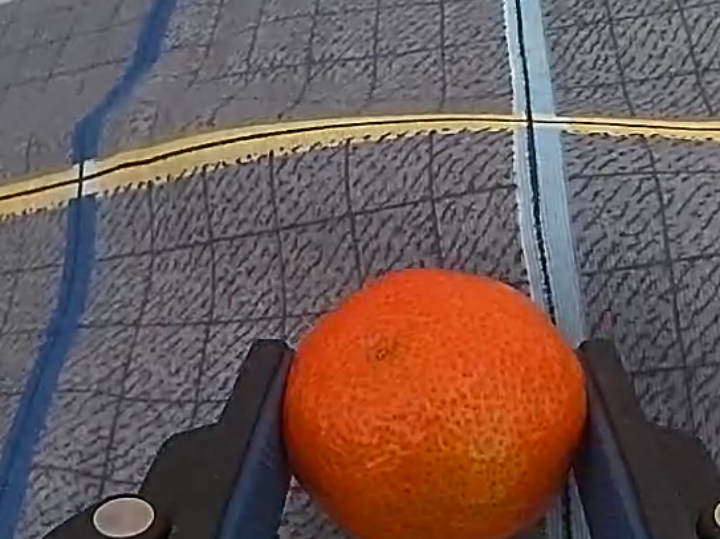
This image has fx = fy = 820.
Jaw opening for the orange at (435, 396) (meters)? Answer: 0.038 meters
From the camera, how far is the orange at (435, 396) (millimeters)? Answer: 95 millimeters
